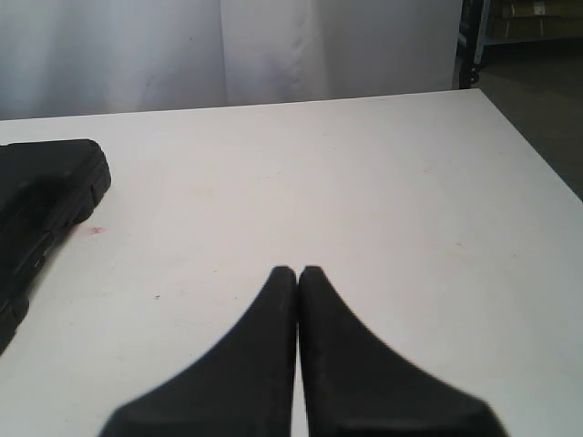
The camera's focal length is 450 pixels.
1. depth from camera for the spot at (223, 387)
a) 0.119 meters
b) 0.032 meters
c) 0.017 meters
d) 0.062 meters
d
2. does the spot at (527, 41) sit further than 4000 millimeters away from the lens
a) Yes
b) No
b
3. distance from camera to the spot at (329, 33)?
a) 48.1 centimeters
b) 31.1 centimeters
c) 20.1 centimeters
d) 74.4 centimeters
d
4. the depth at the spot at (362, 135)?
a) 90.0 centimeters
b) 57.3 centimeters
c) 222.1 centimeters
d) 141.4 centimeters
b
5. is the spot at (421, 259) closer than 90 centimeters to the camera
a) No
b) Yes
b
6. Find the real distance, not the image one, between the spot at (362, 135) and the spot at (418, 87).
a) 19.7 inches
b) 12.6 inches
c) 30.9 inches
b
